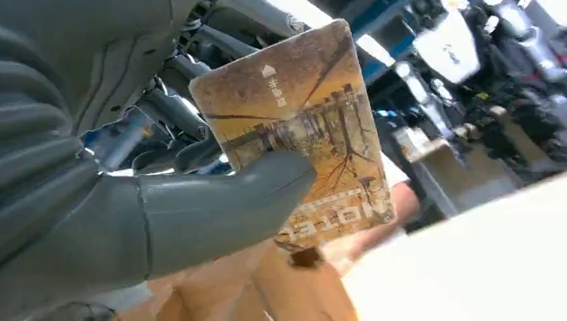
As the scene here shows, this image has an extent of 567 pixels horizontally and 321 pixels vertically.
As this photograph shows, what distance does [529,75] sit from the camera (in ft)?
5.597

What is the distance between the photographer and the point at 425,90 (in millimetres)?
2064

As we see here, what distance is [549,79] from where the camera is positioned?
5.384 feet

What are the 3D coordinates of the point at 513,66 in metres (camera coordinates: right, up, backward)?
(1.396, 0.583, -1.741)

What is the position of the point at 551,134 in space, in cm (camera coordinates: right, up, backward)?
(155.9, 16.2, -166.5)

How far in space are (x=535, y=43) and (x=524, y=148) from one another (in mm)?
615

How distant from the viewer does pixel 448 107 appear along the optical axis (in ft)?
6.694

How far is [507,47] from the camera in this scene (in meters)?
1.751

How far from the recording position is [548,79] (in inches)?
64.61

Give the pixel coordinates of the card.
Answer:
[300,127]

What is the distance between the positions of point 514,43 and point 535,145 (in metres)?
0.625

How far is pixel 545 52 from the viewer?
1634 mm

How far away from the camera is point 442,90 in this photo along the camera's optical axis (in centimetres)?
201.5

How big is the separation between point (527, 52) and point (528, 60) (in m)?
0.049
